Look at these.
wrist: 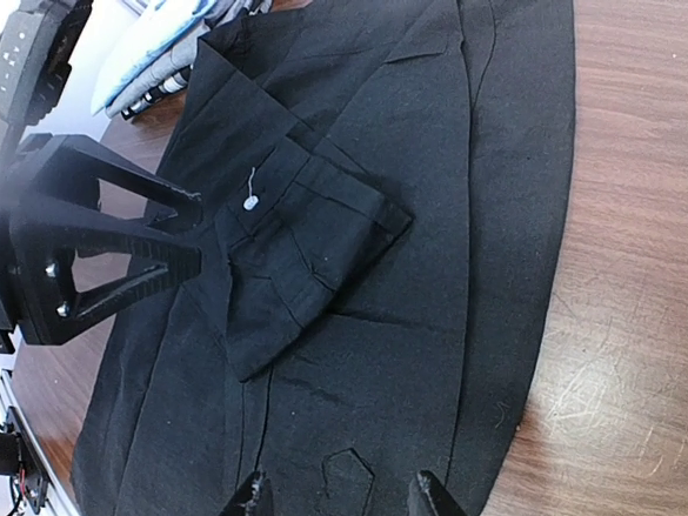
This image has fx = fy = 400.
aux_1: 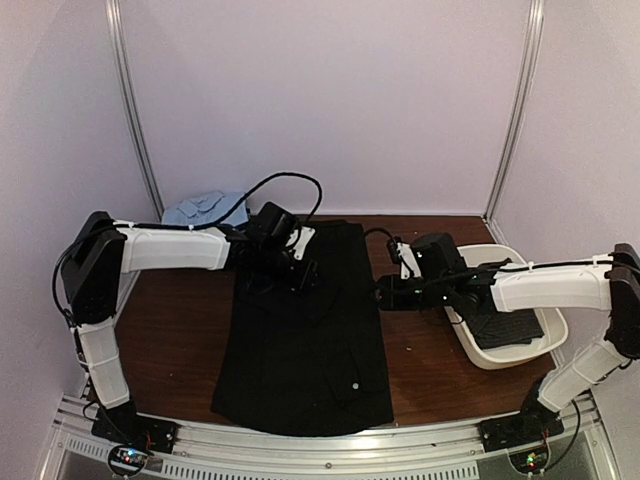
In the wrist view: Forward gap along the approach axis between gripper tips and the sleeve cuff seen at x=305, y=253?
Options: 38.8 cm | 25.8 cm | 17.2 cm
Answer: 17.2 cm
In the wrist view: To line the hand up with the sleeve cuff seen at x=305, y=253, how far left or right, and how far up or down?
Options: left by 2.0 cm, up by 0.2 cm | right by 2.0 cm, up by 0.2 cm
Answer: left by 2.0 cm, up by 0.2 cm
